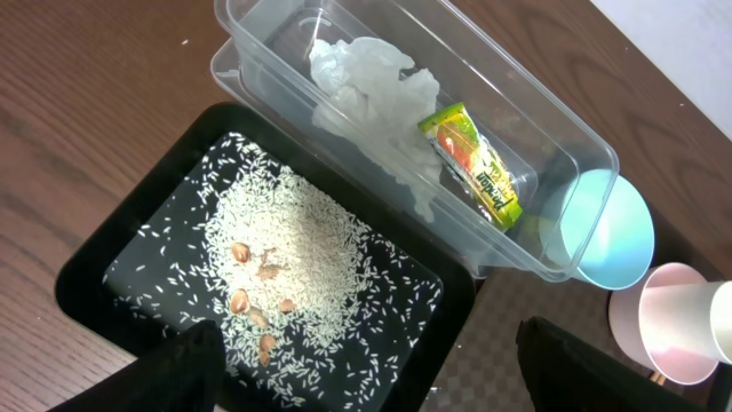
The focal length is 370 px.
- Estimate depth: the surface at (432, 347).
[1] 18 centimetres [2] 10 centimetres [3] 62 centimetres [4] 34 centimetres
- 4
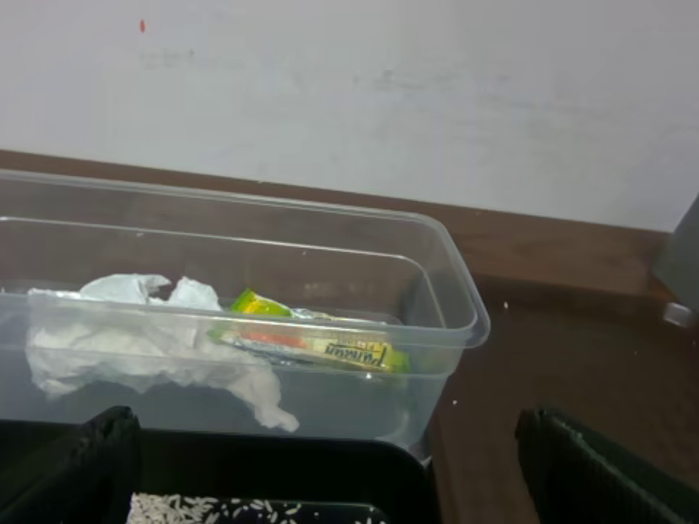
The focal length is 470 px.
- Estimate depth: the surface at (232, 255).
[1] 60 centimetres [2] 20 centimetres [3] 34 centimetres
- 3
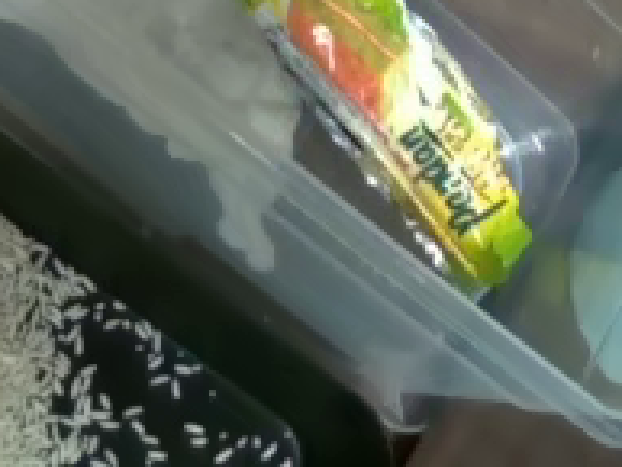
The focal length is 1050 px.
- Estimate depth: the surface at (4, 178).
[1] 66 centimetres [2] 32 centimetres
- 2
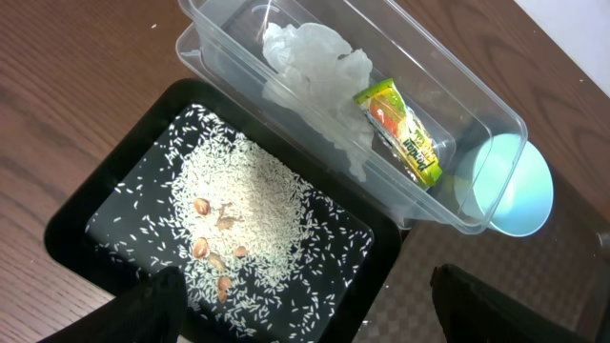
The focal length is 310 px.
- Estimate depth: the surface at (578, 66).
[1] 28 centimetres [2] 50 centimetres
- 2
